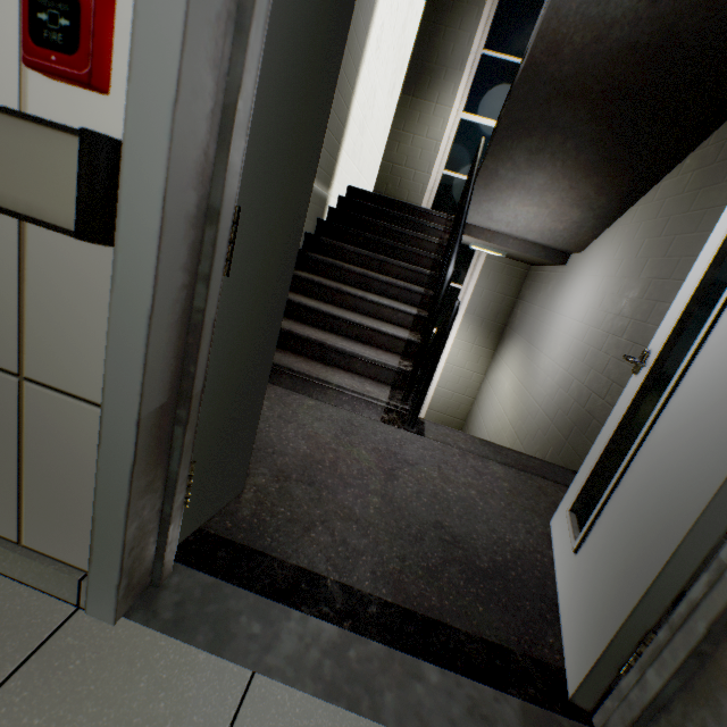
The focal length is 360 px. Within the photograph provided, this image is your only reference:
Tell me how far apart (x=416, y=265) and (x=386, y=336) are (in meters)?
1.34

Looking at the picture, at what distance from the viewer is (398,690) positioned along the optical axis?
1.01 metres

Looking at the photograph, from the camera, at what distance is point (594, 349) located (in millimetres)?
3346

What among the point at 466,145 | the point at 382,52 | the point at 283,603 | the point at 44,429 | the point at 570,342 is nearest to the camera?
the point at 44,429

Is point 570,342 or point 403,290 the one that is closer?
point 403,290

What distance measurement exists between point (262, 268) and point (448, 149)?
629 centimetres

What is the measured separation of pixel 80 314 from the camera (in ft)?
2.49

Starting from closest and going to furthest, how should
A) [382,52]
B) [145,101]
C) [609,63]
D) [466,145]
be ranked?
[145,101] < [609,63] < [382,52] < [466,145]

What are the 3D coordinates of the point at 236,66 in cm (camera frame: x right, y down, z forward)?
(-24, -56, 69)

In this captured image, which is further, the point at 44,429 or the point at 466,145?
the point at 466,145

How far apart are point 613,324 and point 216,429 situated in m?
3.37

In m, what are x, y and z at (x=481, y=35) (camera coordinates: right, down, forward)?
(1.79, -5.00, 5.54)

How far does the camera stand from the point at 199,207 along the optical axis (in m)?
0.74

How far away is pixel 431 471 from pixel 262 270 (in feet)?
5.10

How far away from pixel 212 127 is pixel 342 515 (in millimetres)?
1442

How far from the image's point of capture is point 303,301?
3049mm

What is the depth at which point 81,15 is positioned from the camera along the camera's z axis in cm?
57

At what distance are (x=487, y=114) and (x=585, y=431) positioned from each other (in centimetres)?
546

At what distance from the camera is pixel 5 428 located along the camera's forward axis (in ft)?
2.88

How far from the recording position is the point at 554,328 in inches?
172

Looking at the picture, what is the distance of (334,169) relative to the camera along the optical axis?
13.2 ft

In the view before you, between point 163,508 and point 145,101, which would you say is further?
point 163,508

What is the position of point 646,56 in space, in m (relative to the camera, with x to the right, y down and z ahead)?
(1.89, -2.05, 2.43)
